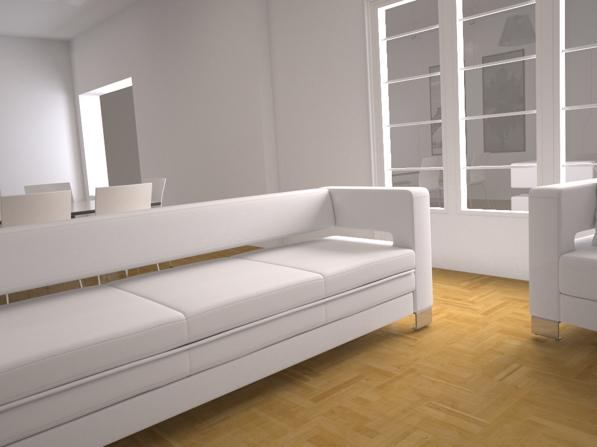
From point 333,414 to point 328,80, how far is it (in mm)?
3849

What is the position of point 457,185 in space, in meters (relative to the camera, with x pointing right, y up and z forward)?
(1.35, 0.23, 4.38)

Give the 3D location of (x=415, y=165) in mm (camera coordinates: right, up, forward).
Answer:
(1068, 431, 4721)

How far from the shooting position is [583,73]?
3.60 meters

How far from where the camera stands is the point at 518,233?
403 cm

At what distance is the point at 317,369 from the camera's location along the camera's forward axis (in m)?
2.63

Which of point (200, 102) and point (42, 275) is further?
point (200, 102)

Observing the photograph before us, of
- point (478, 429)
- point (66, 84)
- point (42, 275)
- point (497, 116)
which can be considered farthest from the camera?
point (66, 84)

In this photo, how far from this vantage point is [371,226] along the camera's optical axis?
10.5ft

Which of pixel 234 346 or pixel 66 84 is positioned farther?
pixel 66 84

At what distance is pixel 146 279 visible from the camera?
2.54 m

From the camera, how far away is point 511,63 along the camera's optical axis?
3.97 meters

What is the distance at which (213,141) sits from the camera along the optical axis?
6681 mm

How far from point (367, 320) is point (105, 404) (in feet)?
4.59

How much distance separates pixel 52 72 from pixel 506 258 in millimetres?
8988

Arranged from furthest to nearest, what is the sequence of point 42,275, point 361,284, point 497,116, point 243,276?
point 497,116 > point 361,284 > point 243,276 > point 42,275

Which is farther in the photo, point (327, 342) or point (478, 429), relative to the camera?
point (327, 342)

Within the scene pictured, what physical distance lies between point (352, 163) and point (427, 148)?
2.84 feet

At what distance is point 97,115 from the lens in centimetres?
1014

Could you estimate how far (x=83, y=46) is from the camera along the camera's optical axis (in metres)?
9.42

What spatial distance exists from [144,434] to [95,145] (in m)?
9.00

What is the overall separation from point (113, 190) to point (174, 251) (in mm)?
1727

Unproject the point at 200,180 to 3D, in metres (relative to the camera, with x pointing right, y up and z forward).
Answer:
(-1.34, 0.44, 7.04)
